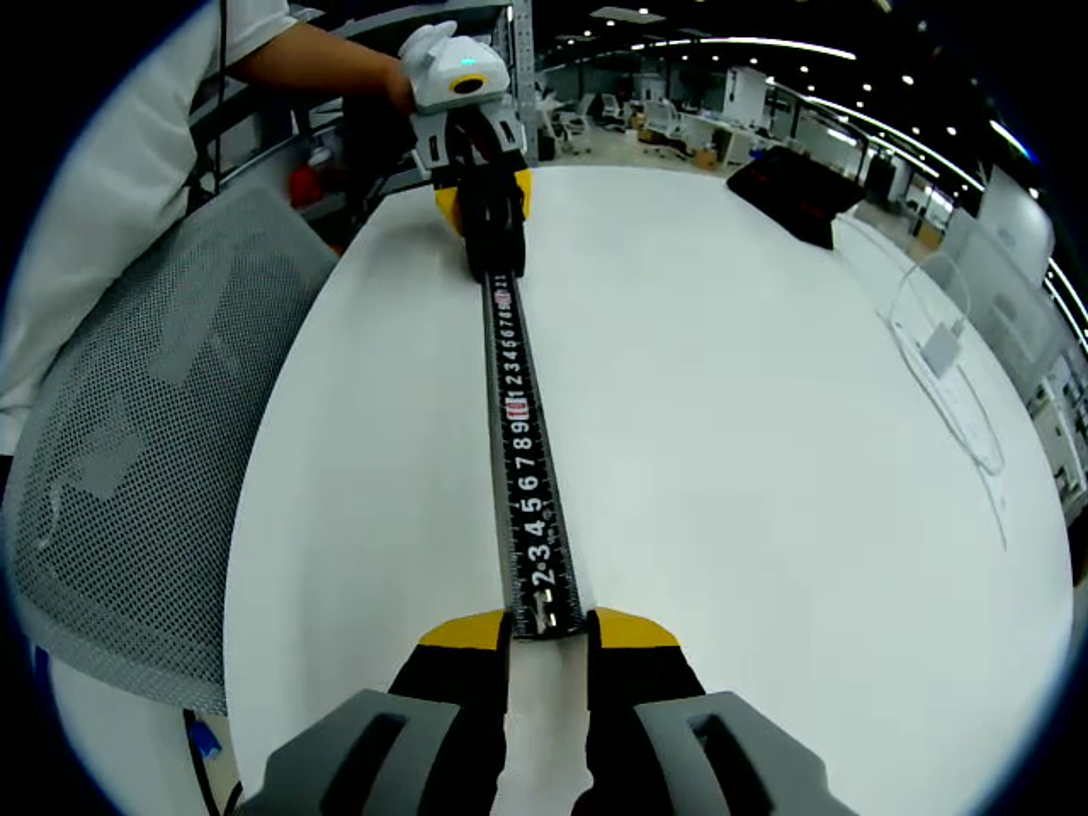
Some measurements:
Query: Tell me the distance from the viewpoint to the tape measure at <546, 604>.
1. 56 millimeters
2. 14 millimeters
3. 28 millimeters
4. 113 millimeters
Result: 4
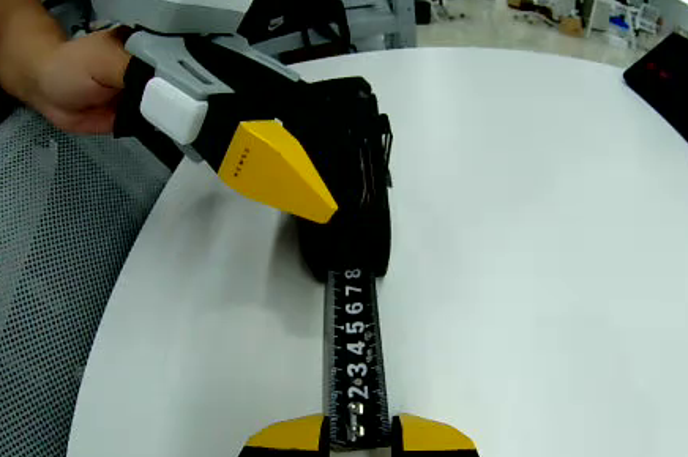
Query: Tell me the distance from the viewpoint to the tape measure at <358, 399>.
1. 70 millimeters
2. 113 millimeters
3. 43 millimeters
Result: 2
